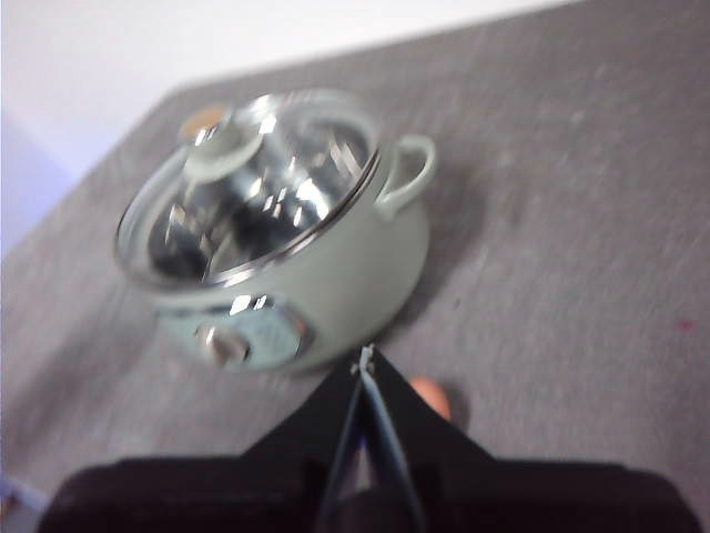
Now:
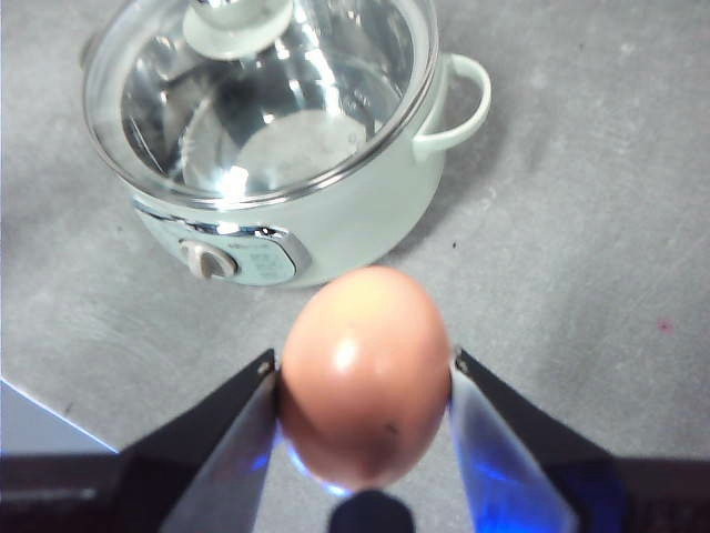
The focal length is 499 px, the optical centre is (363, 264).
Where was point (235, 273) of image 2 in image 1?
[247, 355]
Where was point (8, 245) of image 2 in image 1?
[69, 399]
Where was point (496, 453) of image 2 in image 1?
on the gripper
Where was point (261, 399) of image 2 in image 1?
on the gripper
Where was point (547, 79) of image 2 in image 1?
[512, 157]
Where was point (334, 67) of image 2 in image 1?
[325, 187]
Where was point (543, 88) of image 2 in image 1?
[510, 165]
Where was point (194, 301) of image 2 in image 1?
[226, 408]
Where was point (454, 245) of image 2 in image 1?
[457, 303]
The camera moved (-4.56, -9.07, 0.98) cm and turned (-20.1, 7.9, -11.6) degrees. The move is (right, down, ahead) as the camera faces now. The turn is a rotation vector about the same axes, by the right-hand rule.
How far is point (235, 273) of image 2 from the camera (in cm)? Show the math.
Same point in image 1: (247, 355)
Lens distortion: small
Corrected for the turn = (247, 355) rotated by (20.1, -7.9, 11.6) degrees = (172, 145)
Parallax in y = 145 - 273 = -128 px
Pixels from centre = 145 - 264 = -119 px
Depth = (focal length * move down - pixels from centre * move ahead) / parallax = (499 * (-9.07) - (-119) * 0.98) / (-128) = (-4525.93 - (-116.62)) / (-128) = -4409.31 / (-128) = 34.4 cm
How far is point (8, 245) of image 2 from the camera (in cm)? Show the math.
Same point in image 1: (69, 399)
Lens distortion: small
Corrected for the turn = (69, 399) rotated by (20.1, -7.9, 11.6) degrees = (-33, 152)
Parallax in y = 152 - 245 = -93 px
Pixels from centre = 152 - 264 = -112 px
Depth = (focal length * move down - pixels from centre * move ahead) / parallax = (499 * (-9.07) - (-112) * 0.98) / (-93) = (-4525.93 - (-109.76)) / (-93) = -4416.17 / (-93) = 47.5 cm
